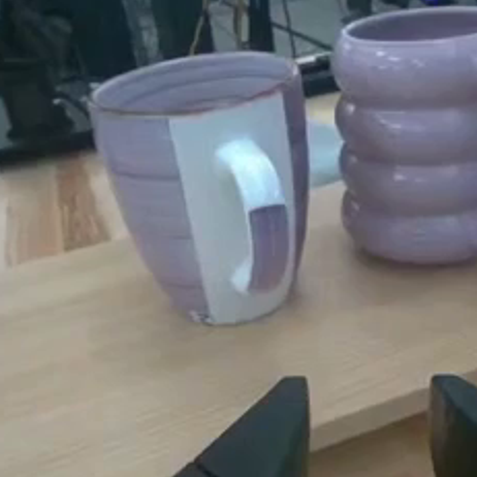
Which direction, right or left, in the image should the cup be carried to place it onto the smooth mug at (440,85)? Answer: right
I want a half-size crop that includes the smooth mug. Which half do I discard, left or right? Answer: left
